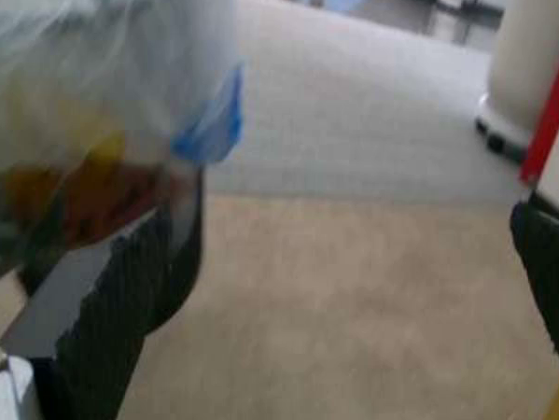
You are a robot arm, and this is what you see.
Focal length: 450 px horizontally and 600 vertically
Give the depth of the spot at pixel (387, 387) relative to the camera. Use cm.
63.1cm
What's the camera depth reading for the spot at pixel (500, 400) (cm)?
66.1cm
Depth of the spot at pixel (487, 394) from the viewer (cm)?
66.4cm
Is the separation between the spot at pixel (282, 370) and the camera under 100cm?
Yep
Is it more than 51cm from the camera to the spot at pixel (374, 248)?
Yep
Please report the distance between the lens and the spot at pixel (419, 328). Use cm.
75.1cm
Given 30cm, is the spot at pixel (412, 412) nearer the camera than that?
Nope
